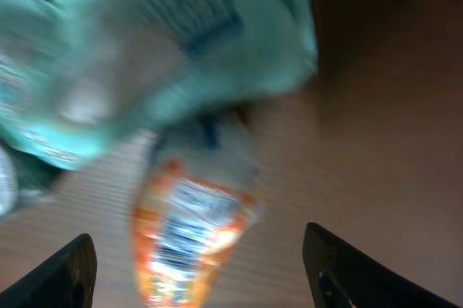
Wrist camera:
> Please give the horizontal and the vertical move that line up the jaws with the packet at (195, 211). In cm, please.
0 centimeters right and 2 centimeters up
